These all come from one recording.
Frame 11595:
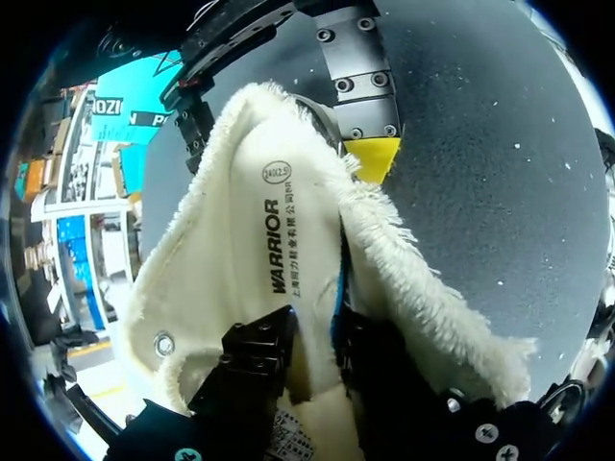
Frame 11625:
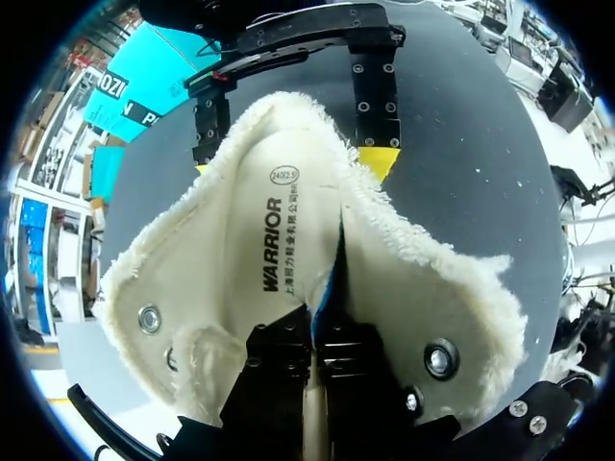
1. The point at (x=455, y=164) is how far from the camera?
108mm
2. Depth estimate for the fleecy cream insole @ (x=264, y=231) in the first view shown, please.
103mm
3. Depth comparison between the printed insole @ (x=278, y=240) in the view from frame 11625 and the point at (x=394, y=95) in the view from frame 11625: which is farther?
The printed insole @ (x=278, y=240) in the view from frame 11625
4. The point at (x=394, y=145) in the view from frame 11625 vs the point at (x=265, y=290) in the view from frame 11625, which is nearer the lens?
The point at (x=394, y=145) in the view from frame 11625
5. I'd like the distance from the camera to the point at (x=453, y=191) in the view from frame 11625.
107mm
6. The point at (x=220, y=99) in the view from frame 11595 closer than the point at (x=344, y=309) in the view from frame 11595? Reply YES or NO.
NO
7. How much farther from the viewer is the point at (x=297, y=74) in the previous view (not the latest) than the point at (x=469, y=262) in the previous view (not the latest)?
31mm
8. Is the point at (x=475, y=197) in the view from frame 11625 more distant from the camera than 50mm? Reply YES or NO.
YES
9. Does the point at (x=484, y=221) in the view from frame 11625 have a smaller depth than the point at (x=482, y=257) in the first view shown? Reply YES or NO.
NO
